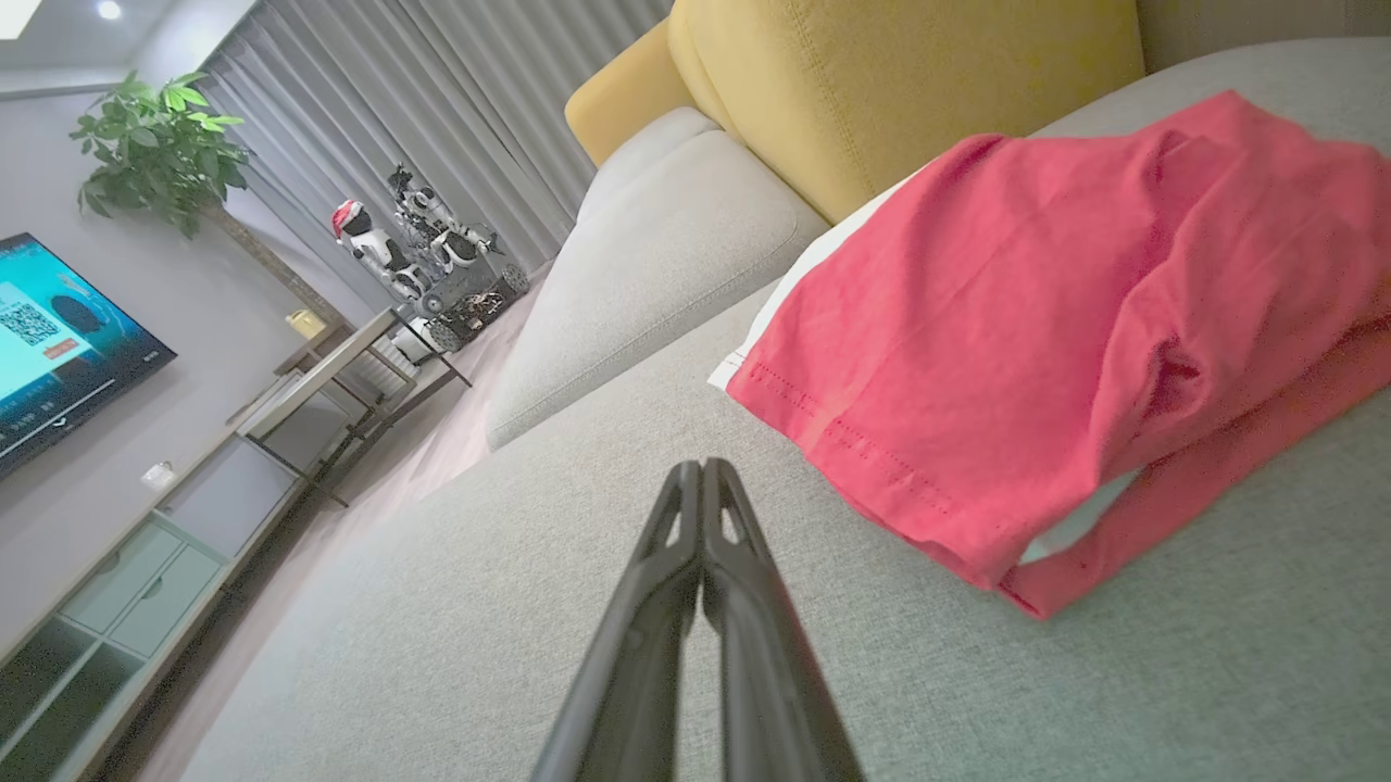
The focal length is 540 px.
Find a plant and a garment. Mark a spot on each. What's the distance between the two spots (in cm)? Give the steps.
Plant: at (162, 141), depth ≈ 255.8 cm
Garment: at (1044, 325), depth ≈ 16.7 cm
Difference across the image ≈ 316.6 cm
Depth difference = 255.8 - 16.7 = 239.1 cm
Straight-line distance = √(difference across the image² + depth difference²) = √(316.6² + 239.1²) = 396.7 cm
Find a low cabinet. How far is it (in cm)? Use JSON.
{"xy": [132, 566], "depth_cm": 174.1}
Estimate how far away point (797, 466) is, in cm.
26.3
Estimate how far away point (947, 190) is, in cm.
21.3
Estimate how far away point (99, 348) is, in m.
2.13
